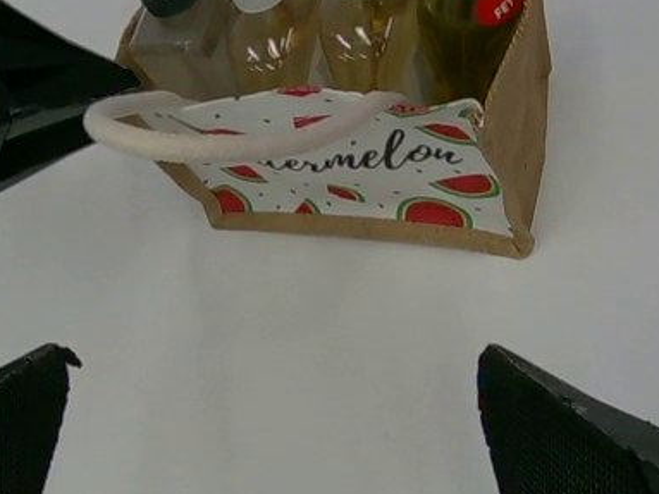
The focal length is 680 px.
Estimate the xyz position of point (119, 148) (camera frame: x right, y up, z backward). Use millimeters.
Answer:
(-82, 38, -259)

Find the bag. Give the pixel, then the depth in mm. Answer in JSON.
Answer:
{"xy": [374, 171], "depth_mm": 384}

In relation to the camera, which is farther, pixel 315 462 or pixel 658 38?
pixel 658 38

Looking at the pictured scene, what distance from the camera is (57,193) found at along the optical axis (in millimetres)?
542

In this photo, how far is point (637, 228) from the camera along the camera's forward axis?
40.5cm

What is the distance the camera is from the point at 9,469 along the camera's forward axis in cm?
11.2

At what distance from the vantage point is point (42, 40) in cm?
30.5

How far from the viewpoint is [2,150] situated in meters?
0.34

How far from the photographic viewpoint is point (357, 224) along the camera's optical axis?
0.44 m

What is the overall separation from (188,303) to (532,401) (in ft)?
1.22

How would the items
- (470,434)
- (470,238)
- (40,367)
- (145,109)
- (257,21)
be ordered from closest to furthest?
1. (40,367)
2. (145,109)
3. (257,21)
4. (470,434)
5. (470,238)

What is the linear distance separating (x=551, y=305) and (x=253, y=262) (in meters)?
0.19

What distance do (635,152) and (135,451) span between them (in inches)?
14.51

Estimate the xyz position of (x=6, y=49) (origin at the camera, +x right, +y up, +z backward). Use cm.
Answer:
(-14.5, 8.9, -29.3)

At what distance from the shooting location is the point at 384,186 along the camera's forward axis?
400mm

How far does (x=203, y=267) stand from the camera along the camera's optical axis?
47.5 cm

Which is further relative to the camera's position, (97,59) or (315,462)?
(315,462)

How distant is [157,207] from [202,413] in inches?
6.53
